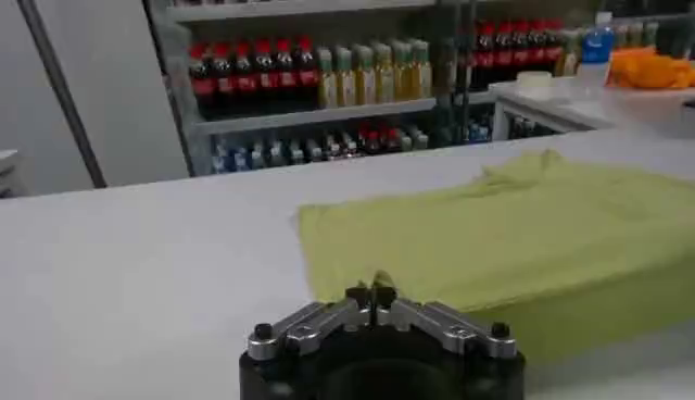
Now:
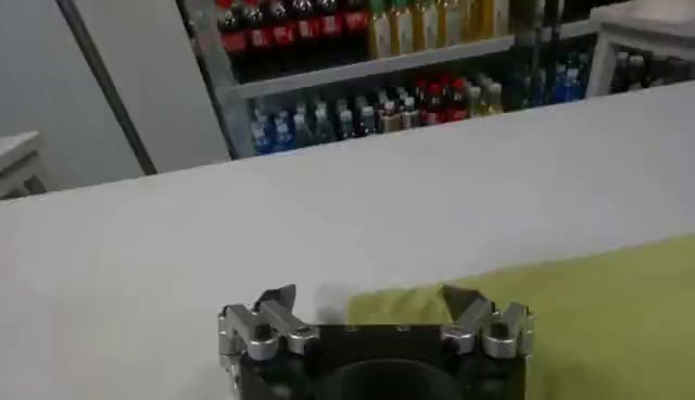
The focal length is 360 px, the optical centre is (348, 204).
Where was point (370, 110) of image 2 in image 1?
[319, 151]
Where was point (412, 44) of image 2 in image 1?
[354, 99]
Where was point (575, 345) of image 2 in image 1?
[396, 265]
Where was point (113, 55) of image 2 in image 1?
[82, 88]
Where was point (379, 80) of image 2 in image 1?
[327, 127]
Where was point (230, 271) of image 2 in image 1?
[200, 238]
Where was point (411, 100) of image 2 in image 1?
[353, 144]
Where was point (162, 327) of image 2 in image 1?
[154, 267]
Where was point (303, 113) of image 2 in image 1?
[260, 150]
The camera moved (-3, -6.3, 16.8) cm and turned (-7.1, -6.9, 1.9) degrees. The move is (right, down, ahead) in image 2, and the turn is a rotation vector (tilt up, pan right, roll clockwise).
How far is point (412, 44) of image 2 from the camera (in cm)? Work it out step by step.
Same point in image 1: (354, 99)
Lens distortion: small
Without the rotation = (354, 99) rotated by (7.1, 6.9, -1.9) degrees = (395, 46)
Shift in x = 395 - 412 = -17 px
Pixels from centre = 395 - 348 = 47 px
Depth = (focal length * move right - pixels from centre * move ahead) / shift = (360 * (-3) - 47 * 16.8) / (-17) = (-1080 - 789.6) / (-17) = -1869.6 / (-17) = 110.0 cm
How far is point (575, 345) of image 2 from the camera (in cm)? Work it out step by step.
Same point in image 1: (396, 265)
Lens distortion: small
Without the rotation = (396, 265) rotated by (7.1, 6.9, -1.9) degrees = (441, 218)
Shift in x = 441 - 575 = -134 px
Pixels from centre = 441 - 348 = 93 px
Depth = (focal length * move right - pixels from centre * move ahead) / shift = (360 * (-3) - 93 * 16.8) / (-134) = (-1080 - 1562.4) / (-134) = -2642.4 / (-134) = 19.7 cm
